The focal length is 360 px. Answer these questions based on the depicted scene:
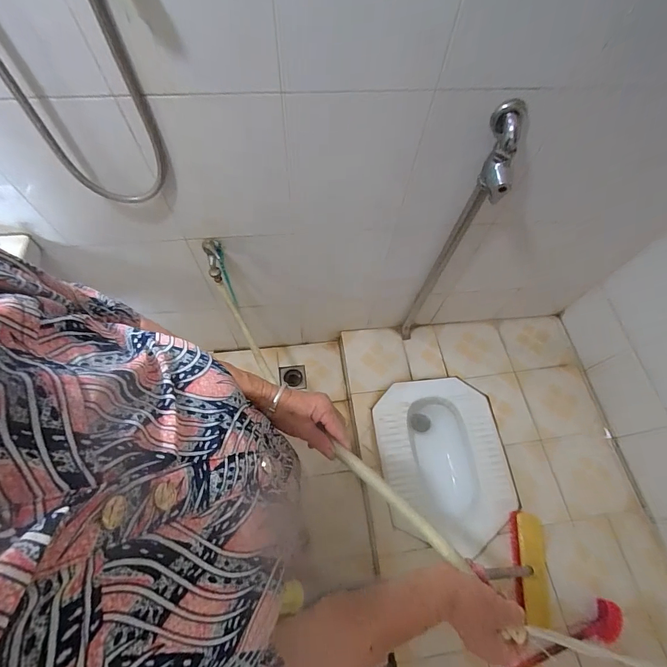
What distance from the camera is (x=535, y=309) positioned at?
1.471m

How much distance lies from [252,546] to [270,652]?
14.3cm

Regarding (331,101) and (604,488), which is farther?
(604,488)

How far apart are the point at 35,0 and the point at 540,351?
66.50 inches

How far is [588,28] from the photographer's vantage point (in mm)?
577

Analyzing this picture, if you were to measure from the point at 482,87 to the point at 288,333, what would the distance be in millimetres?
947

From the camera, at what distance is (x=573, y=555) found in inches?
47.01

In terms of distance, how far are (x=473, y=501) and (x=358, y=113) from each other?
4.044ft

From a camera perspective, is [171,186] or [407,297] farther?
[407,297]

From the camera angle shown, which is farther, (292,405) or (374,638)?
(292,405)

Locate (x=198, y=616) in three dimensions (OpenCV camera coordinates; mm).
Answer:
(-68, 143, 183)

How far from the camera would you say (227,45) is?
601 millimetres

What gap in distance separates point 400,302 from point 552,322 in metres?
0.741

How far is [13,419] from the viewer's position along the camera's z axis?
0.483 feet

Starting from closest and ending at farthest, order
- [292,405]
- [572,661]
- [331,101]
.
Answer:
[292,405] < [331,101] < [572,661]

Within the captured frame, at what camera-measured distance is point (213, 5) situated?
0.503m

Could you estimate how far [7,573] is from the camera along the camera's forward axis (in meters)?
0.110

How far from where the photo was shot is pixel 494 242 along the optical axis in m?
1.140

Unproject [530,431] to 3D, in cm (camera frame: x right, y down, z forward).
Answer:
(74.6, 37.3, 136.9)

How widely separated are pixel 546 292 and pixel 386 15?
1167mm

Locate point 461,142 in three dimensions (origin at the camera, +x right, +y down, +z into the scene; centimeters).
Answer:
(28.5, -42.6, 80.6)

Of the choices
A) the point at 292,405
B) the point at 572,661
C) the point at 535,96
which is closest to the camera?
the point at 292,405

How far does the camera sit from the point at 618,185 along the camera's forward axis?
987mm
